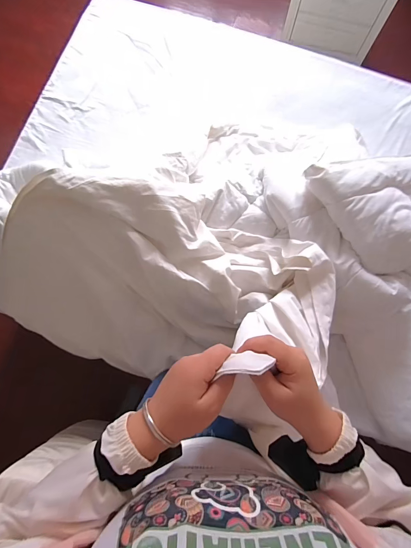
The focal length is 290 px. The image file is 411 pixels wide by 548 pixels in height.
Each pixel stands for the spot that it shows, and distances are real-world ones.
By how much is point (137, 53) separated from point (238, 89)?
0.389 m

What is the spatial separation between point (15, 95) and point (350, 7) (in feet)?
5.328

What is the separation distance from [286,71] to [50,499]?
1369 millimetres

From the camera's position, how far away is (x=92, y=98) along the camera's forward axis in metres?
1.065

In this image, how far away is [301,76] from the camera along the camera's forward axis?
1.112 meters

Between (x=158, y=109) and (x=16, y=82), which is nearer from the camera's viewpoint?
(x=158, y=109)

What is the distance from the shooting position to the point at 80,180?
0.688m

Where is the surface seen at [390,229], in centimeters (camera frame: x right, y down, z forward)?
(46.9, -11.3, 72.9)

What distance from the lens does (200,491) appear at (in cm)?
26.2

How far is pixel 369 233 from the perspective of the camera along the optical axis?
29.02 inches

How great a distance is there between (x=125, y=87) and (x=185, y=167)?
47.1cm

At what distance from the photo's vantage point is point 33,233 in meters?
0.775

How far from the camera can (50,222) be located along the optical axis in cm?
75.5

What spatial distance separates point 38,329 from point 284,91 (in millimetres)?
1198

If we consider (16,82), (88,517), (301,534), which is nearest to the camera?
(301,534)

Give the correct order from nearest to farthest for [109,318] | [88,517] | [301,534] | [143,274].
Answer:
[301,534], [88,517], [143,274], [109,318]

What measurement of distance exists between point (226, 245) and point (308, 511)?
2.183ft

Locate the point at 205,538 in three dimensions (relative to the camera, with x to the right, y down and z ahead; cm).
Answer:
(0.1, 20.0, 21.9)

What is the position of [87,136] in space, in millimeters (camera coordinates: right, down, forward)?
(-402, -469, 1028)

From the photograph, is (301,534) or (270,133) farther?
(270,133)

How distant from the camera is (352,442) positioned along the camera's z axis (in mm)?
313

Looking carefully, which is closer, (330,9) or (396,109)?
(396,109)

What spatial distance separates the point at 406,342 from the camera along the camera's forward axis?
85.4 centimetres
